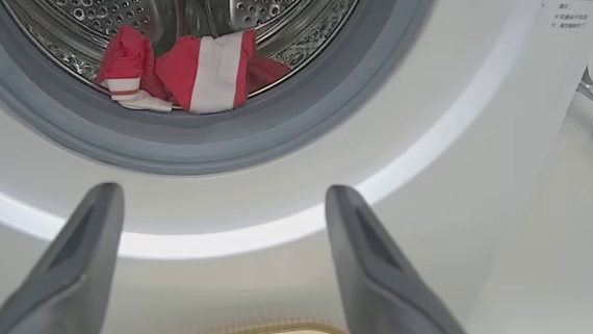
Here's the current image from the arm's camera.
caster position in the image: not found
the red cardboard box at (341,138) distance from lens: not in this picture
